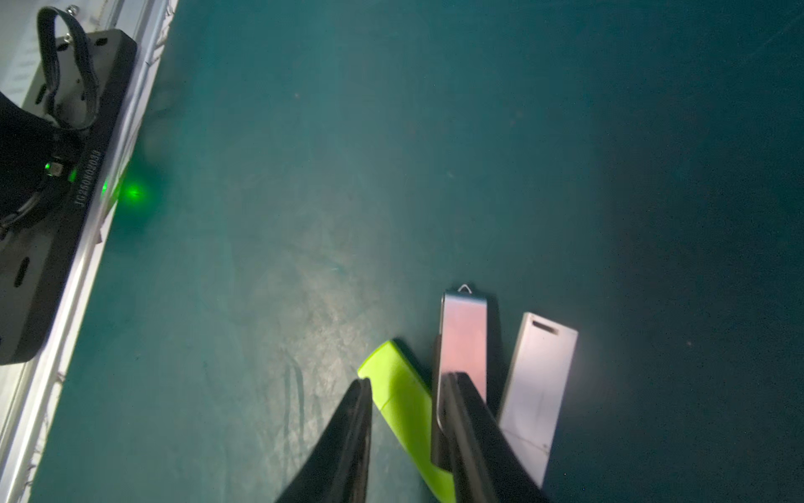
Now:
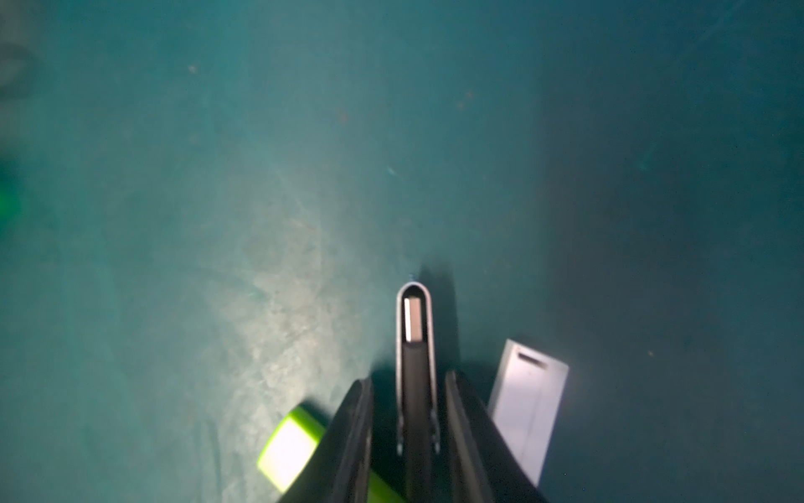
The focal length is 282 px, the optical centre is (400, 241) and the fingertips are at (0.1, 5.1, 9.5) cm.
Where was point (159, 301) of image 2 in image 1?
[263, 269]
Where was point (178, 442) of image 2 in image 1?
[272, 382]
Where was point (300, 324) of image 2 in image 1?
[371, 295]
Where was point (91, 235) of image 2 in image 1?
[217, 216]
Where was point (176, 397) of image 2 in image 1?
[272, 346]
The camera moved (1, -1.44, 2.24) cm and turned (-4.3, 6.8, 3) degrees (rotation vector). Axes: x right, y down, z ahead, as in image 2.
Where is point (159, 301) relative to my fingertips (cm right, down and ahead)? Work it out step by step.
Same point in image 1: (263, 269)
Lens distortion: small
Corrected for the turn = (263, 269) rotated by (4.3, -6.8, -3) degrees = (221, 257)
Parallax in x = 221 - 159 = 62 px
Pixels from centre = 221 - 400 = -179 px
Depth = (focal length * move right - pixels from centre * move ahead) / parallax = (282 * 1 - (-179) * 2.24) / 62 = (282 - (-400.96)) / 62 = 682.96 / 62 = 11.0 cm
Right of the camera = (x - centre x) * depth / focal length = (159 - 400) * 11.0 / 282 = -9.4 cm
Down from the camera = (y - centre y) * depth / focal length = (301 - 241) * 11.0 / 282 = 2.3 cm
Offset = (right, down, depth) - fingertips = (-9.4, 2.3, 11.0) - (0.1, 5.1, 9.5) = (-9.5, -2.8, 1.5) cm
Between the fingers? no
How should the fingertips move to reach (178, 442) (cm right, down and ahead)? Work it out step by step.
Same point in image 1: (272, 382)
Lens distortion: small
Corrected for the turn = (272, 382) rotated by (4.3, -6.8, -3) degrees = (242, 372)
Parallax in y = 372 - 442 = -70 px
Pixels from centre = 372 - 241 = 131 px
Depth = (focal length * move down - pixels from centre * move ahead) / parallax = (282 * (-1.44) - 131 * 2.24) / (-70) = (-406.08 - 293.44) / (-70) = -699.52 / (-70) = 10.0 cm
Right of the camera: about -7.9 cm
Down from the camera: about 6.7 cm
Offset = (right, down, depth) - fingertips = (-7.9, 6.7, 10.0) - (0.1, 5.1, 9.5) = (-8.0, 1.6, 0.5) cm
Between the fingers? no
